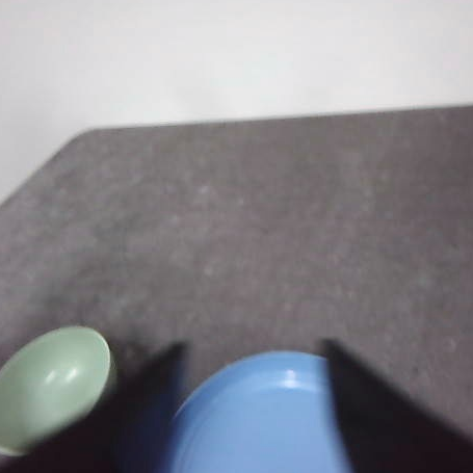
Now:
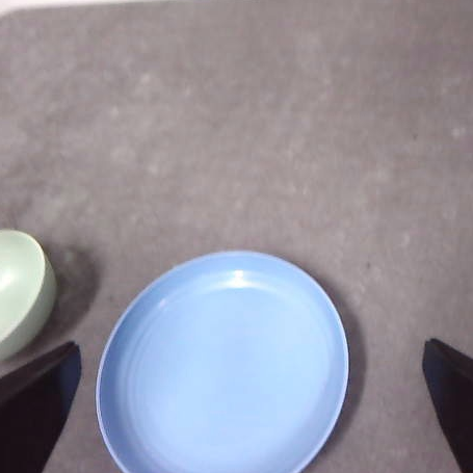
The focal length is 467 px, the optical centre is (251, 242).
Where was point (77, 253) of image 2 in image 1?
[136, 349]
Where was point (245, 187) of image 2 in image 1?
[294, 290]
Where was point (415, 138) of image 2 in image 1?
[455, 247]
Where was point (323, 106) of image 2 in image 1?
[366, 215]
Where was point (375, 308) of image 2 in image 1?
hidden
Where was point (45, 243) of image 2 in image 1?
[109, 340]
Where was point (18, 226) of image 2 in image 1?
[84, 322]
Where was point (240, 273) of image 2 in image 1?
[291, 374]
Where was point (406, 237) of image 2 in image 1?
[453, 343]
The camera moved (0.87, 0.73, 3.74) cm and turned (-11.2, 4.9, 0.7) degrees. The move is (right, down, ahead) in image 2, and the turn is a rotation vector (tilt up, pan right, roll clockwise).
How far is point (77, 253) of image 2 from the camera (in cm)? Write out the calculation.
Same point in image 1: (136, 349)
Lens distortion: small
With the camera's turn undone = (136, 349) rotated by (11.2, -4.9, -0.7) degrees = (97, 259)
Parallax in x = 97 - 77 = 20 px
Pixels from centre = 97 - 251 = -154 px
Depth = (focal length × move right - pixels from centre × move ahead) / parallax = (467 × 0.87 - (-154) × 3.74) / 20 = (406.29 - (-575.96)) / 20 = 982.25 / 20 = 49.1 cm
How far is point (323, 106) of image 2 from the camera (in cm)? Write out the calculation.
Same point in image 1: (366, 215)
Lens distortion: small
With the camera's turn undone = (366, 215) rotated by (11.2, -4.9, -0.7) degrees = (326, 121)
Parallax in y = 121 - 106 = 15 px
Pixels from centre = 121 - 242 = -121 px
Depth = (focal length × move down - pixels from centre × move ahead) / parallax = (467 × 0.73 - (-121) × 3.74) / 15 = (340.91 - (-452.54)) / 15 = 793.45 / 15 = 52.9 cm
